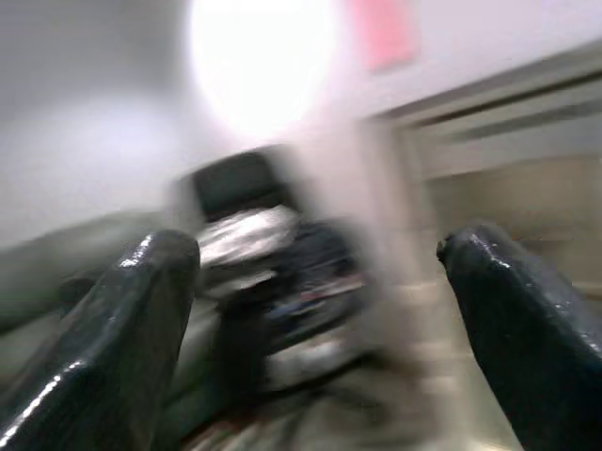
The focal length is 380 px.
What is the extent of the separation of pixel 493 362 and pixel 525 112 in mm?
593

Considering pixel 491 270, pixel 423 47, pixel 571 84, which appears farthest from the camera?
pixel 423 47

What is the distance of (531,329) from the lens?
6.6 centimetres

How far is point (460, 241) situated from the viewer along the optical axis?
0.09 metres

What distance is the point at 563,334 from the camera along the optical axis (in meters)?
0.06

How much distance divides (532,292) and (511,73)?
20.59 inches

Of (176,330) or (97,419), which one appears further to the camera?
(176,330)

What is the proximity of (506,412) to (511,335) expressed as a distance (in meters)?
0.02

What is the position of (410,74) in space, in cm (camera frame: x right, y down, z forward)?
(25.7, -34.5, 87.9)

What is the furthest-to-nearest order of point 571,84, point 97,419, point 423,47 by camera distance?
point 423,47 > point 571,84 > point 97,419

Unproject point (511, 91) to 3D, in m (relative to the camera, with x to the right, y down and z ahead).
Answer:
(0.296, -0.184, 0.527)

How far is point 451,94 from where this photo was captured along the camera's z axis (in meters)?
0.55

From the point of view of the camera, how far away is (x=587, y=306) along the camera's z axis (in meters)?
0.06

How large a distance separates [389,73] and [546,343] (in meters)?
0.95

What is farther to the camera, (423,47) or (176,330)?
(423,47)

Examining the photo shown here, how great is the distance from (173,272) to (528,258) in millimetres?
72

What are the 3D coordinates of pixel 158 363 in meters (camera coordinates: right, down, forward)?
(-0.027, 0.027, 0.072)

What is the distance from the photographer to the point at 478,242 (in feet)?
0.28

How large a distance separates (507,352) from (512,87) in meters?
0.55

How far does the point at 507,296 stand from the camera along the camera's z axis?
7.2 cm

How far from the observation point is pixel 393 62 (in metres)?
0.90

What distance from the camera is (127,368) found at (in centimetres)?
6.0

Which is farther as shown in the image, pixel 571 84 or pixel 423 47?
pixel 423 47
